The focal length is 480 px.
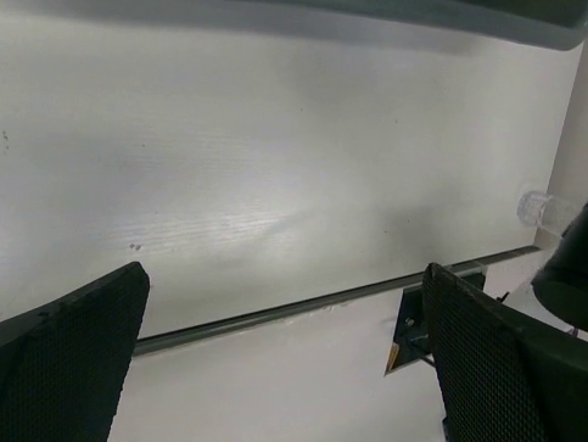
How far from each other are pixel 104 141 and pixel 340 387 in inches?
16.28

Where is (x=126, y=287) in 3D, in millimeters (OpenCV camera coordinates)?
(-46, 18, 130)

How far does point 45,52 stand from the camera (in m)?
0.302

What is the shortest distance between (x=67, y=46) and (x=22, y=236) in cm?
13.1

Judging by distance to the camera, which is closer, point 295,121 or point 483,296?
point 483,296

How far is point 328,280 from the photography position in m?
0.529

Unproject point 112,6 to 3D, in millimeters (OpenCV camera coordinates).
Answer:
(-122, -144, 318)

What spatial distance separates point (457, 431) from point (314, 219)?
380mm

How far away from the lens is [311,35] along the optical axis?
422mm

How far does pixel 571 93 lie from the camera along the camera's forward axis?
77.8cm

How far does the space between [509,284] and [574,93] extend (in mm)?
335

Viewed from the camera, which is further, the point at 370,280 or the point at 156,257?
the point at 370,280

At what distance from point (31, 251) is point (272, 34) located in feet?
0.820

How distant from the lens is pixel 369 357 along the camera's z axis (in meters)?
0.612

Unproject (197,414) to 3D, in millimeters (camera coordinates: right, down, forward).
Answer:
(-93, 187, 464)

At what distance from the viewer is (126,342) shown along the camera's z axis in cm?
13.2

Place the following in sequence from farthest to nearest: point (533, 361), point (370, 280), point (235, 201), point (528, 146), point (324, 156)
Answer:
point (528, 146) > point (370, 280) > point (324, 156) > point (235, 201) > point (533, 361)

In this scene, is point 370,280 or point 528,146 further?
point 528,146

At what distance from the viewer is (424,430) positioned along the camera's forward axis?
771mm

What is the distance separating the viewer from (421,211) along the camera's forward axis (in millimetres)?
600

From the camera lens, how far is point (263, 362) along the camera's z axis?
496mm

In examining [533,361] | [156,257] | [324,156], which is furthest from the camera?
[324,156]

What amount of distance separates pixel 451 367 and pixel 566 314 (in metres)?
0.301
